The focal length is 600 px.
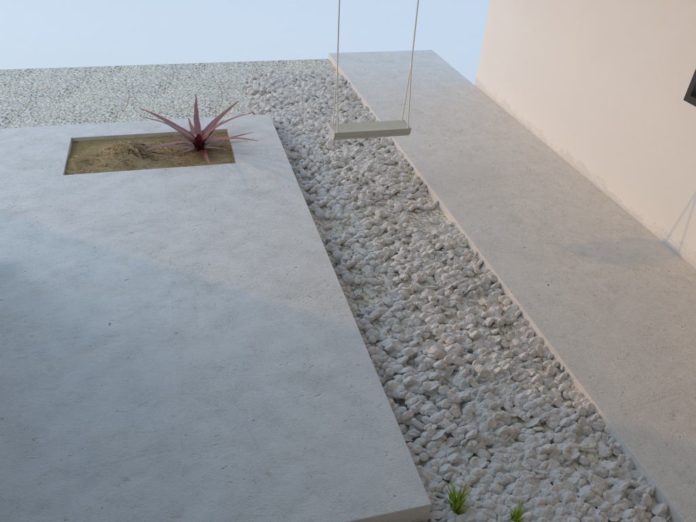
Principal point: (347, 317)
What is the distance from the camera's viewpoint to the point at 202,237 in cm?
310

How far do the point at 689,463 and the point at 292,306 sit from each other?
1684 mm

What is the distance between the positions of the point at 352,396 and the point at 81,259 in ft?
5.12

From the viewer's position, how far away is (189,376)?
92.1 inches

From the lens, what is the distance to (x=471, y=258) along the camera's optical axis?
323cm

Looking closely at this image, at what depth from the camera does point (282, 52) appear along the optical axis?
8.09 metres

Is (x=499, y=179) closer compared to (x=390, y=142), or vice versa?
(x=499, y=179)

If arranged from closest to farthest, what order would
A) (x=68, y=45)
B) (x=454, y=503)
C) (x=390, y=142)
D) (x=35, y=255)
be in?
(x=454, y=503)
(x=35, y=255)
(x=390, y=142)
(x=68, y=45)

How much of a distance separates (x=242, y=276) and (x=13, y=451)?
123cm

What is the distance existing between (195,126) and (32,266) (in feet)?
5.17

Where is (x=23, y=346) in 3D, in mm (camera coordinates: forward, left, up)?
(2422, 1310, -118)

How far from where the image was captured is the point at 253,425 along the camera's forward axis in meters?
2.17

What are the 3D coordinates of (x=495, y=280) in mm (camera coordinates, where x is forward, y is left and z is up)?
(3071, -753, 191)

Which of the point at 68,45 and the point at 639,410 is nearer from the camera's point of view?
the point at 639,410

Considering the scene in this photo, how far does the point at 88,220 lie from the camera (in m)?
3.18

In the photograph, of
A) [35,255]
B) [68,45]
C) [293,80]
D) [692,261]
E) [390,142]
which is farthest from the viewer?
[68,45]

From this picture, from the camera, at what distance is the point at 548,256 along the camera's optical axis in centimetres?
322

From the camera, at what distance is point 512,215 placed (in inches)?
140

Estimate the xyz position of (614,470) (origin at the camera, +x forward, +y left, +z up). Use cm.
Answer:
(219, -97, -56)

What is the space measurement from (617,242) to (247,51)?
20.8 ft

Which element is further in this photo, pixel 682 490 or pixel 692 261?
pixel 692 261

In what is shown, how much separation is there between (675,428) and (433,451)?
96cm

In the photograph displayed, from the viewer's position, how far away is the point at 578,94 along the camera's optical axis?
3946 millimetres
